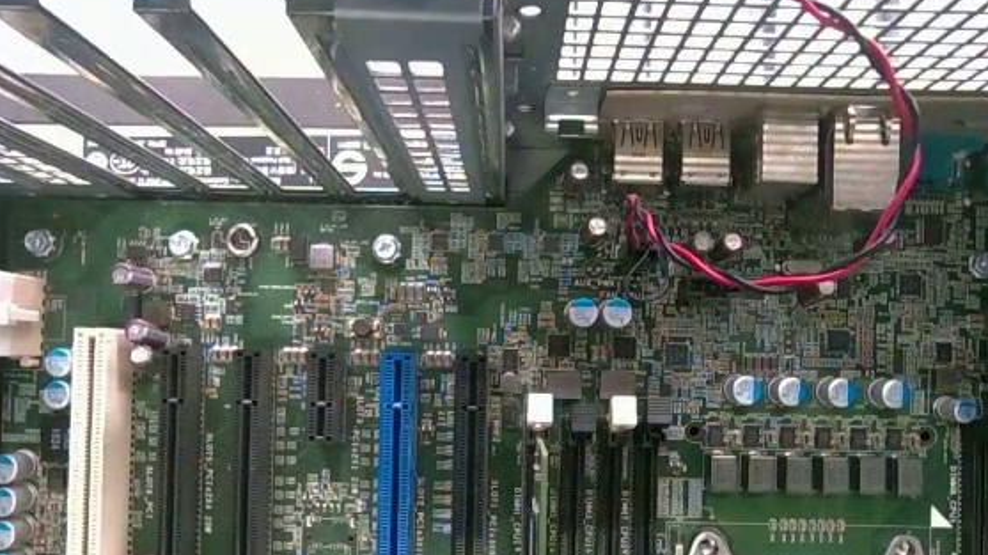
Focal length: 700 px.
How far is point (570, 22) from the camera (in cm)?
13.6
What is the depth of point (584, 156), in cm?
19.8
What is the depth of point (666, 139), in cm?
19.0
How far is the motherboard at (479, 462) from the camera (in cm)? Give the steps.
Actual size ≈ 26.5 cm
Endpoints: (41, 471), (959, 453)
Apparent size = √((959 - 41)² + (471 - 453)²) = 918 px
Distance from the camera = focal length × actual size / apparent size = 700 × 26.5 / 918 = 20.2 cm
